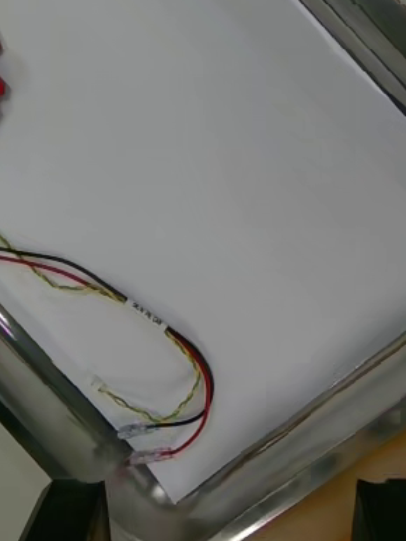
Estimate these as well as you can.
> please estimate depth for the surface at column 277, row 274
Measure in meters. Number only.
0.253
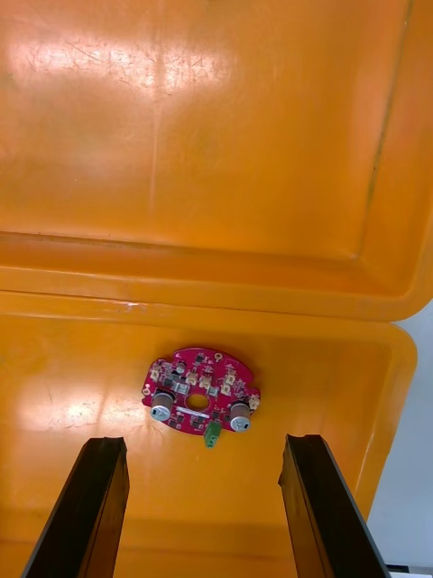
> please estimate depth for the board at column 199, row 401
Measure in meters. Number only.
0.292
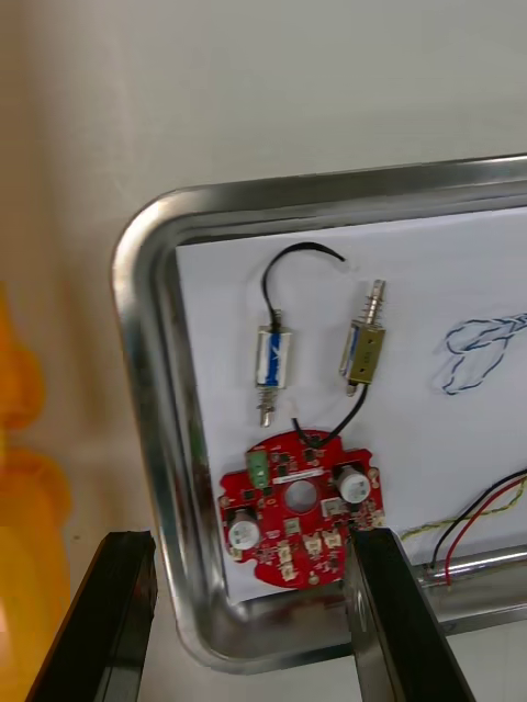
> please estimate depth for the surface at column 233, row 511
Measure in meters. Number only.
0.234
